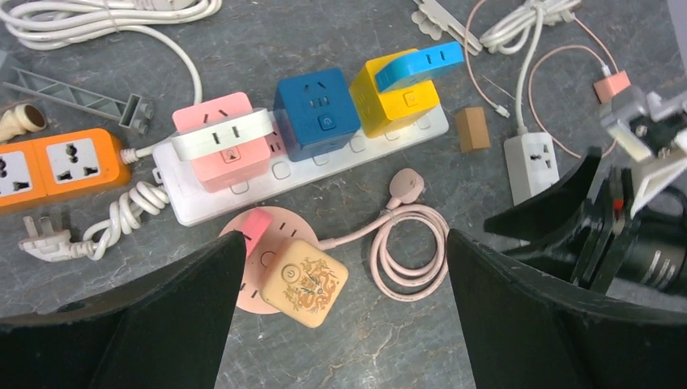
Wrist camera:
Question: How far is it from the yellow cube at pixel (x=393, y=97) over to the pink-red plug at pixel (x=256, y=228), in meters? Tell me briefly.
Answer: Close to 0.166 m.

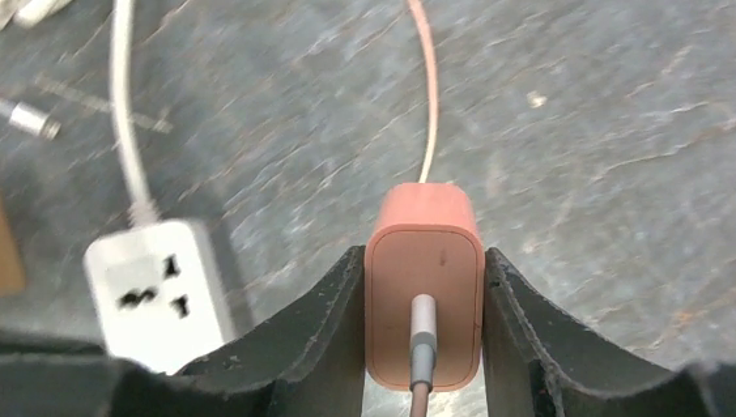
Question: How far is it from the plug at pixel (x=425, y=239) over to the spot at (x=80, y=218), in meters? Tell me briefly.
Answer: Close to 0.238 m.

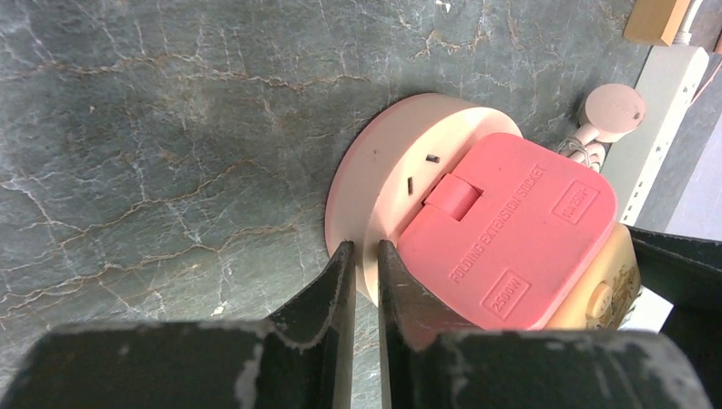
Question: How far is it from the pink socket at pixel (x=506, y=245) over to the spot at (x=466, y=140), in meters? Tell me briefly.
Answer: Close to 0.045 m.

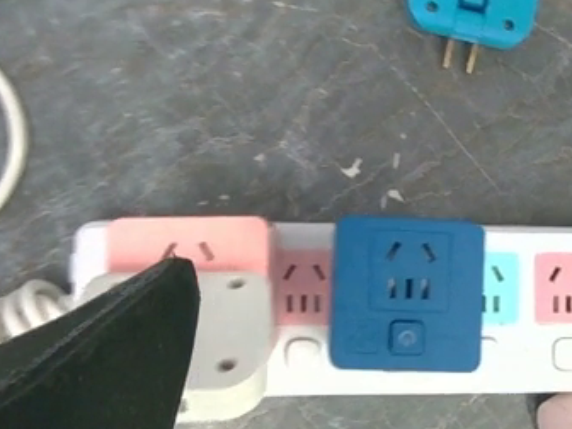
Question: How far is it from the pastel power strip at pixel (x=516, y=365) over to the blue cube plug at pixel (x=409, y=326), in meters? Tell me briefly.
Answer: Close to 0.089 m.

